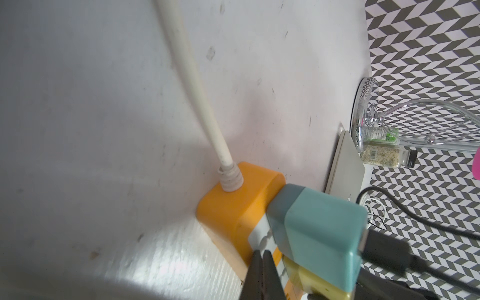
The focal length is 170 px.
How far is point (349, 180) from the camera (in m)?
0.368
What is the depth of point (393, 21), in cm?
32.3
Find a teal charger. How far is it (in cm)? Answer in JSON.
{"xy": [317, 223], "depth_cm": 8.7}
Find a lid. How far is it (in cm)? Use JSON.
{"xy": [412, 157], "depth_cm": 41.8}
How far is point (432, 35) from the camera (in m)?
0.325
